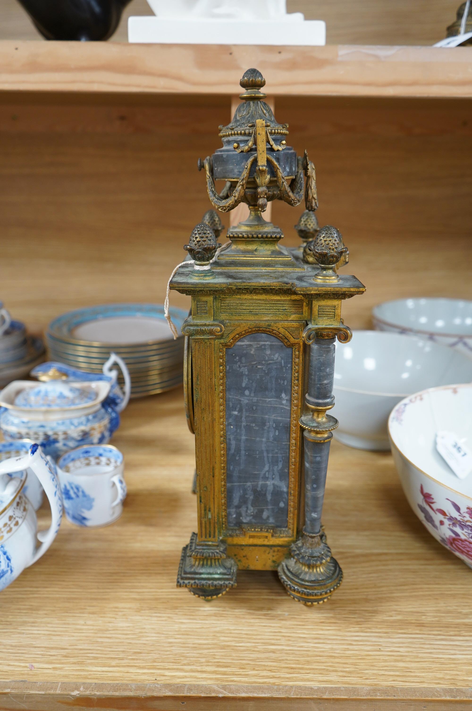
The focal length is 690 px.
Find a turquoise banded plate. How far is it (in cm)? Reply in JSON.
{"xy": [115, 326], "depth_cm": 96.6}
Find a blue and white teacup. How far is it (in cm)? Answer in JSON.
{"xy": [92, 484], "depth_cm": 63.2}
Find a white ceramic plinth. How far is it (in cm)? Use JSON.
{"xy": [225, 31], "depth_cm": 66.9}
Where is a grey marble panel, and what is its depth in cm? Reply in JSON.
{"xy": [258, 431], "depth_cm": 56.0}
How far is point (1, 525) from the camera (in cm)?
54.6
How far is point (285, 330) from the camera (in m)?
0.536
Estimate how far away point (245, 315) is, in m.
0.535
